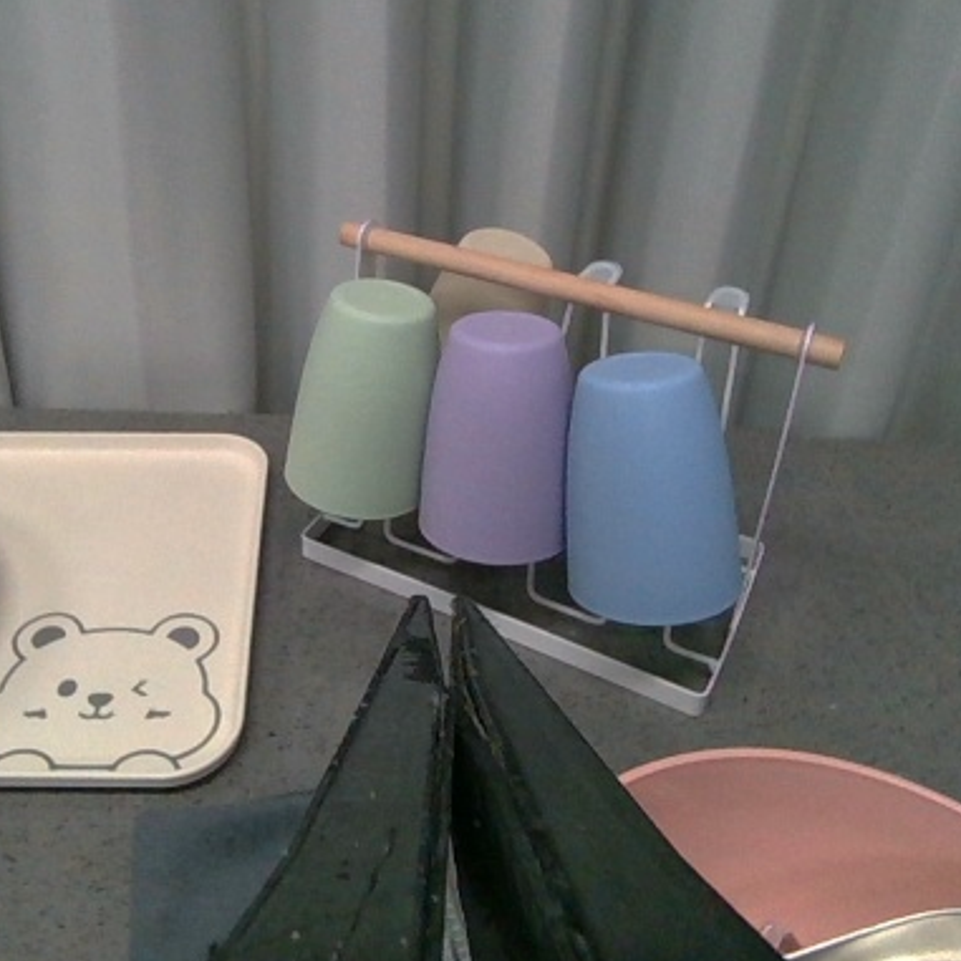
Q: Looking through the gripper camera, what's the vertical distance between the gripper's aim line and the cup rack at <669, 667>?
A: 29.0 centimeters down
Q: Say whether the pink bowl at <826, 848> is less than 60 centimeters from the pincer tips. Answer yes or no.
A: yes
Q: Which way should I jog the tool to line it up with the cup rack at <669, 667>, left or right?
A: right
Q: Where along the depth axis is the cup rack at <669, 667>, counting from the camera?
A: about 49.0 centimeters
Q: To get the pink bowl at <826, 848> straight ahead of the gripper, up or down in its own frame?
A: down
